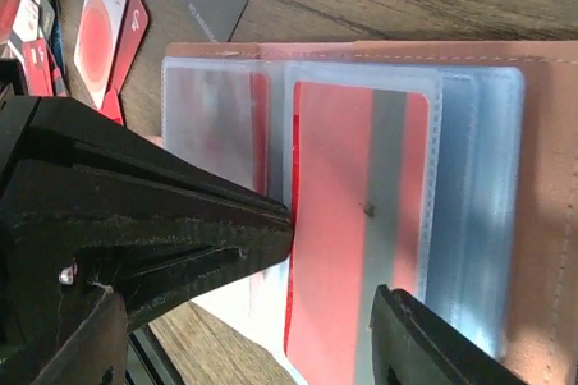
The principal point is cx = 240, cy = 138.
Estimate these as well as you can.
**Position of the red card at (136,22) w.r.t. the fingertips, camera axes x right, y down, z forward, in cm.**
(-5.2, -9.0, 14.5)

